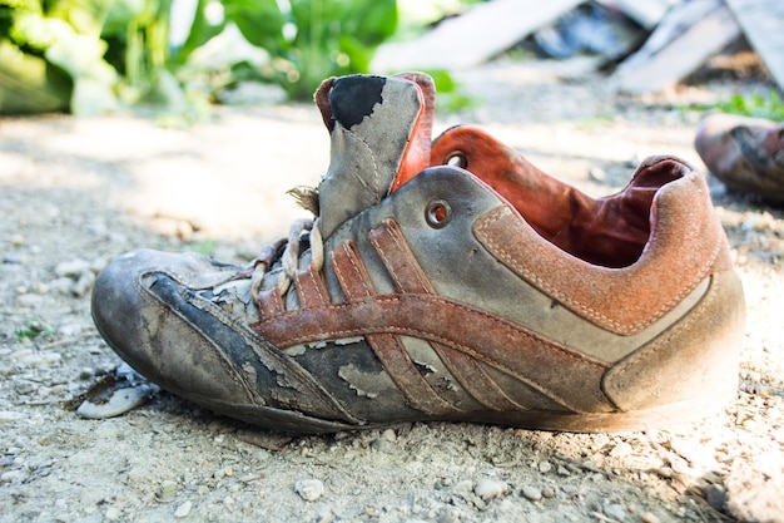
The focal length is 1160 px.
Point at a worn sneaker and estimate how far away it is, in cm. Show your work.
Position in the image: (443, 290)
Opposite edges: (93, 300), (739, 285)
Span in pixels = sqrt((739 - 93)**2 + (300 - 285)**2) = 646 px
Real span ~ 28.2 cm
Distance = focal length * real span / span in pixels = 1160 * 28.2 / 646 = 50.6 cm
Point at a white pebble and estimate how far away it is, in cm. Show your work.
Position in the image: (117, 403)
Opposite edges: (79, 415), (157, 388)
Span in pixels = sqrt((157 - 79)**2 + (415 - 388)**2) = 83 px
Real span ~ 4.0 cm
Distance = focal length * real span / span in pixels = 1160 * 4.0 / 83 = 55.9 cm
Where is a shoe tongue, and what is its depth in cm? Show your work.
Position in the image: (372, 139)
Opposite edges: (327, 236), (402, 75)
Span in pixels = sqrt((402 - 327)**2 + (236 - 75)**2) = 178 px
Real span ~ 7.8 cm
Distance = focal length * real span / span in pixels = 1160 * 7.8 / 178 = 50.8 cm
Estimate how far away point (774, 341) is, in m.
0.611
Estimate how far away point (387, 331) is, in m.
0.503
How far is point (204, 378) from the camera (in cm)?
53.0
